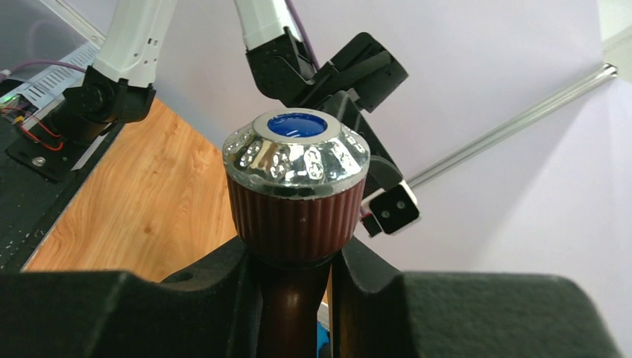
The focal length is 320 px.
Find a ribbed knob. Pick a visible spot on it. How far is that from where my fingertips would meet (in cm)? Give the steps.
Where the fingertips would meet: pixel (300, 219), depth ≈ 14.9 cm
Ribbed knob: pixel (296, 156), depth ≈ 7.2 cm
Forward = object depth - fingertip depth = 7.2 - 14.9 = -7.7 cm
Right of the fingertips ≈ 0.2 cm
Down from the fingertips ≈ -2.4 cm
Straight-line distance = √(forward² + right² + down²) = √((-7.7)² + 0.2² + (-2.4)²) = 8.1 cm
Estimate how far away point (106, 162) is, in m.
0.53
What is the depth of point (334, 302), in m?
0.09
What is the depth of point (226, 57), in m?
0.74
